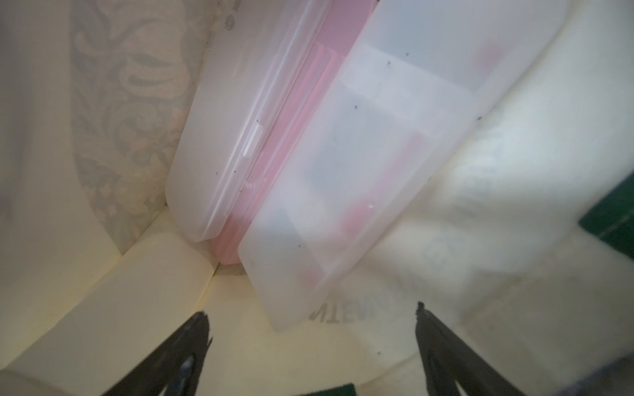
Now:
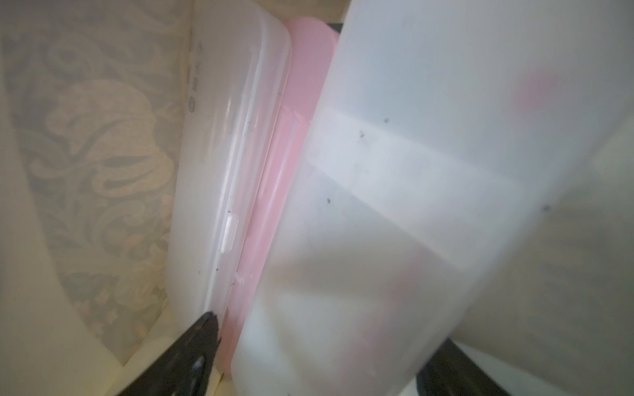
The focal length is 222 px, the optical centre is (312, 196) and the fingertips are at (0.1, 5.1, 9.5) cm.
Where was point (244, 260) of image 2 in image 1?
[256, 169]
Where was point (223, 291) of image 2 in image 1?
[231, 196]
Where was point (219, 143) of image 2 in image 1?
[260, 60]
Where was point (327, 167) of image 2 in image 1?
[356, 85]
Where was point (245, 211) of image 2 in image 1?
[267, 125]
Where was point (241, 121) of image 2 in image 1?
[284, 45]
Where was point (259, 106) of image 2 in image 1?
[300, 37]
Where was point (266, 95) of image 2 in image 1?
[307, 29]
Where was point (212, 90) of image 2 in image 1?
[258, 13]
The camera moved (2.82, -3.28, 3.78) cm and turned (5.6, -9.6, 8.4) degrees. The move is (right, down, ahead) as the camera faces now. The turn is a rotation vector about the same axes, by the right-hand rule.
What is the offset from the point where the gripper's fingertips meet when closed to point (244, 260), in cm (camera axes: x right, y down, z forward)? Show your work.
Same point in image 1: (256, 169)
Lens distortion: small, but non-square pixels can throw off triangulation
Depth ~ 13.9 cm
Right of the camera ~ -4.2 cm
Down from the camera ~ 3.7 cm
Offset = (right, down, depth) - fingertips = (-4.2, 3.7, 13.9) - (0.1, 5.1, 9.5) = (-4.3, -1.4, 4.4) cm
Is that point where the fingertips would close? no
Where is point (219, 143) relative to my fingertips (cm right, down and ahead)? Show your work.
Same point in image 1: (260, 60)
Lens distortion: small
Corrected for the turn = (260, 60) rotated by (-5.6, 9.6, -8.4) degrees = (283, 97)
Disparity in x = 283 - 219 = 64 px
Pixels from centre = 283 - 312 = -29 px
Depth = (focal length * move right - pixels from centre * move ahead) / disparity = (222 * 2.82 - (-29) * 3.78) / 64 = (626.04 - (-109.62)) / 64 = 735.66 / 64 = 11.5 cm
Right of the camera ~ -4.8 cm
Down from the camera ~ -2.5 cm
Offset = (right, down, depth) - fingertips = (-4.8, -2.5, 11.5) - (0.1, 5.1, 9.5) = (-4.9, -7.6, 2.0) cm
Is that point where the fingertips would close? no
